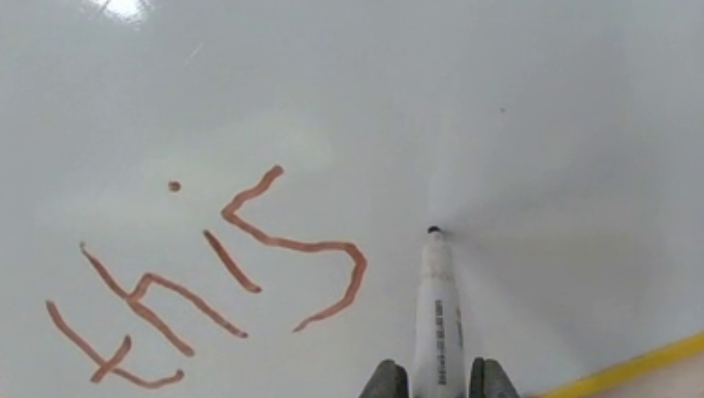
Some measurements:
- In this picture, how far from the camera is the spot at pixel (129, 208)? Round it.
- 0.22 m.
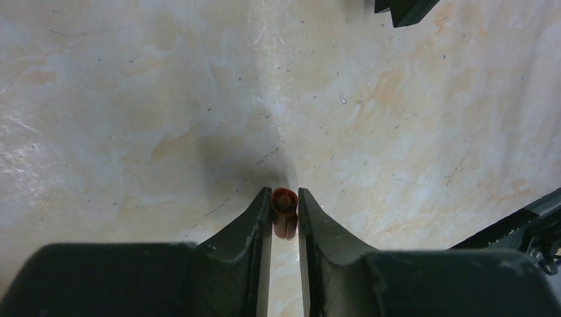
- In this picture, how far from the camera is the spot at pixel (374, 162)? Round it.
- 0.18 m.
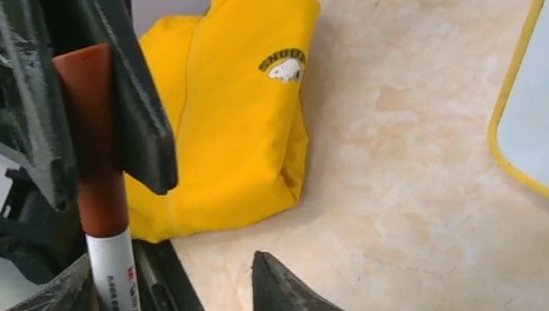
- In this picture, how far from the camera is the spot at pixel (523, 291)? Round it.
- 0.33 m.
